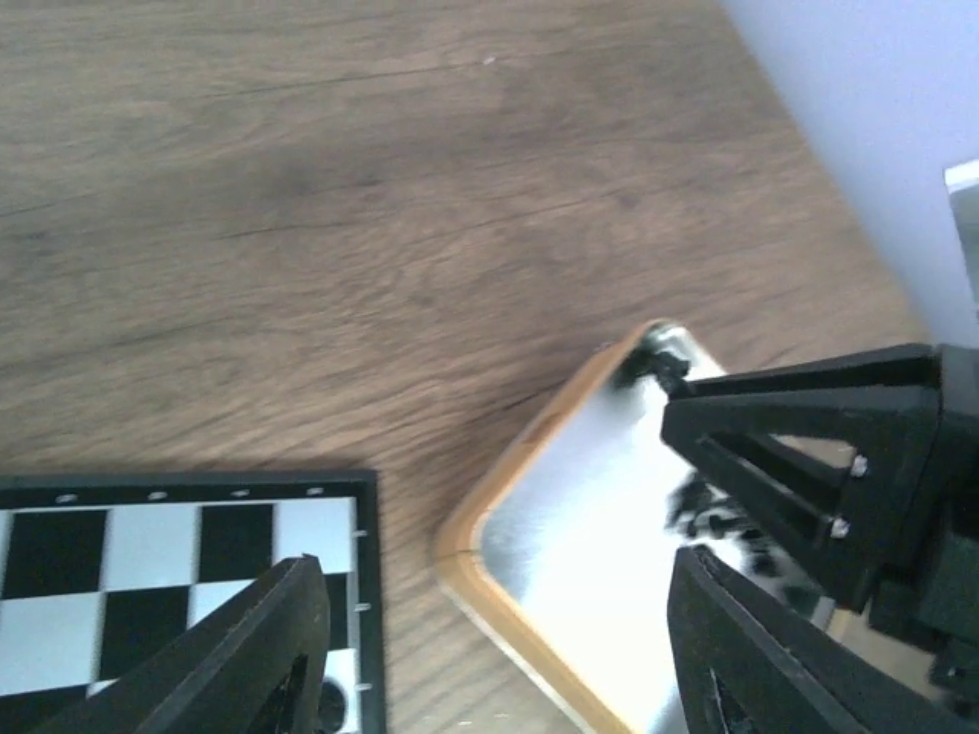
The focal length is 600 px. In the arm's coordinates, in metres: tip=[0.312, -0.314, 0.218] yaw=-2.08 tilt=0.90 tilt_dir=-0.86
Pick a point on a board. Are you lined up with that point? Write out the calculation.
Board: pixel (113, 561)
Where the gripper would land if it went straight down: (322, 610)
Error right in the image ~ -0.084 m
Error up in the image ~ 0.017 m
Image right, in the arm's axes = (cos(yaw), sin(yaw)) = (cos(-2.08), sin(-2.08)) = (-0.487, -0.873)
Image up, in the arm's axes = (-sin(yaw), cos(yaw)) = (0.873, -0.487)
Move = error right * image right + error up * image up = -0.084 * (-0.487, -0.873) + 0.017 * (0.873, -0.487) = (0.056, 0.065) m
New position = tip + move = (0.312, -0.314) + (0.056, 0.065) = (0.368, -0.249) m
Length of the move = sqrt(0.056**2 + 0.065**2) = 0.086 m
Lined up (within 0.02 m)? 0.086 >= 0.02, so no
